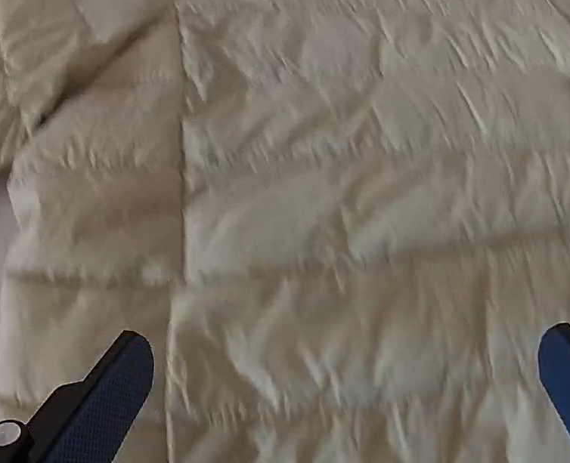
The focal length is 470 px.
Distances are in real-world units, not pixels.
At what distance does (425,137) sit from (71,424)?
153 mm

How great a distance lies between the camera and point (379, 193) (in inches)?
6.32

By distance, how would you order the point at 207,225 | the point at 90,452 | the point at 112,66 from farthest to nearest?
the point at 112,66 > the point at 207,225 > the point at 90,452

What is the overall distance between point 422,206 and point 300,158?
0.154ft

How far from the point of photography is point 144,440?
12.6 centimetres

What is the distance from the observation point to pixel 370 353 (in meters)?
0.14

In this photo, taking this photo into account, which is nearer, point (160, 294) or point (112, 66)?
point (160, 294)

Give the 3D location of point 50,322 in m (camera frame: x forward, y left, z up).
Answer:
(0.138, 0.078, -0.030)

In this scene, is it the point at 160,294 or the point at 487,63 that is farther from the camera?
the point at 487,63

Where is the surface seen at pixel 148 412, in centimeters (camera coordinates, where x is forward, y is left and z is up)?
(13.0, 4.2, -5.5)

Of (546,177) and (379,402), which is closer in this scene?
(379,402)

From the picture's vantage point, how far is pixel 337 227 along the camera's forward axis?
0.15m

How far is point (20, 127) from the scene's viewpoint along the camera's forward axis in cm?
16.8

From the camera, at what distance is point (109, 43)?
0.608ft

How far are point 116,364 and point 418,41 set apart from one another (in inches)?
7.22

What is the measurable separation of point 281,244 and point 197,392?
0.180 ft

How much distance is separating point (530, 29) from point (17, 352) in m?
0.27

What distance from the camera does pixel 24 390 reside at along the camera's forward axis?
0.422 ft

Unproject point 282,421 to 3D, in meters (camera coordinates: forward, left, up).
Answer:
(0.131, 0.002, -0.056)

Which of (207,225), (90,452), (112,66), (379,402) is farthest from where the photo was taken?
(112,66)

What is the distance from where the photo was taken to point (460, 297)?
145 millimetres

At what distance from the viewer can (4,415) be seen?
0.410 ft

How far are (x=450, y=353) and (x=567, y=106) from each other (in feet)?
0.43
